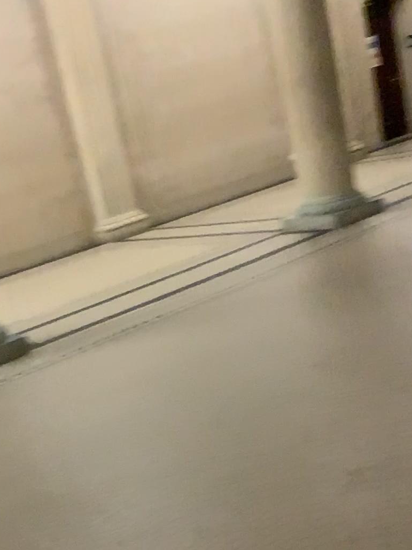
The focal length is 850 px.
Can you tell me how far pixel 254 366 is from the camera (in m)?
4.56

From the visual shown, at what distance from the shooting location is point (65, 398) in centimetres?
474

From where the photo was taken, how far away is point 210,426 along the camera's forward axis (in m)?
3.87

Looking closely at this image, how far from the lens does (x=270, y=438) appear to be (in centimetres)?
359

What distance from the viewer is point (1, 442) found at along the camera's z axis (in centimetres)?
427

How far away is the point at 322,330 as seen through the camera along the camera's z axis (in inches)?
193

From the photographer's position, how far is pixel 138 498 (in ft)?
10.8
